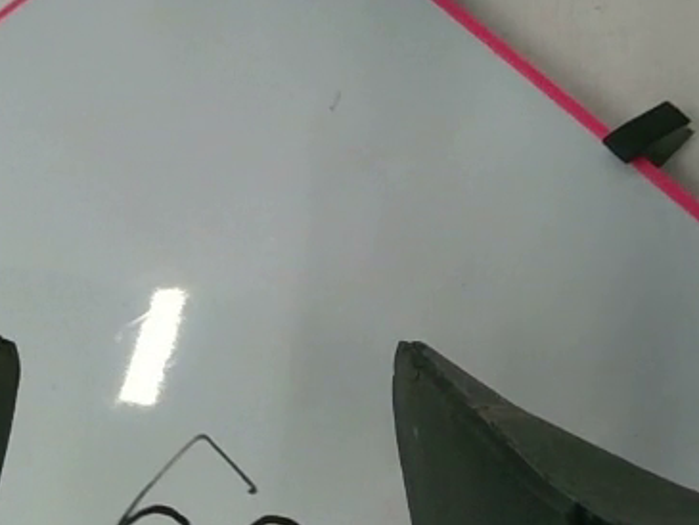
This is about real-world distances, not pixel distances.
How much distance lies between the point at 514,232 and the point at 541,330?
4.1 centimetres

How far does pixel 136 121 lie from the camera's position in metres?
0.387

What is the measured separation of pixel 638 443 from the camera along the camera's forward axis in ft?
0.965

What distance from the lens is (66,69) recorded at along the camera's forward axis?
409mm

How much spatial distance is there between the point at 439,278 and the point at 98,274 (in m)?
0.147

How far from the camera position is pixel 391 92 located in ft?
1.213

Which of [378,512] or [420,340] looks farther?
[420,340]

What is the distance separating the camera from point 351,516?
297 millimetres

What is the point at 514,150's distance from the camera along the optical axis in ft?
1.143

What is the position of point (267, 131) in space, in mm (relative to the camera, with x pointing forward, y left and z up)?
(373, 38, 59)

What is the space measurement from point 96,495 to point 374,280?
13.8cm

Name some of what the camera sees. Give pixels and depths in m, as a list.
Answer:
- whiteboard (339,177): 0.357 m

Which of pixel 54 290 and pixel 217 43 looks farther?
pixel 217 43

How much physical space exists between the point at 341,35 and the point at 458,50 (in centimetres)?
5.5

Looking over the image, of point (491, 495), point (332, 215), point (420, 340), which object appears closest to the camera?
point (491, 495)

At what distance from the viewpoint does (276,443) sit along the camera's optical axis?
1.026 feet

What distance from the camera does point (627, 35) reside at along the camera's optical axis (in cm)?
36.9

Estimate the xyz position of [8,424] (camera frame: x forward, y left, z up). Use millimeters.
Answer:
(139, 60, -29)
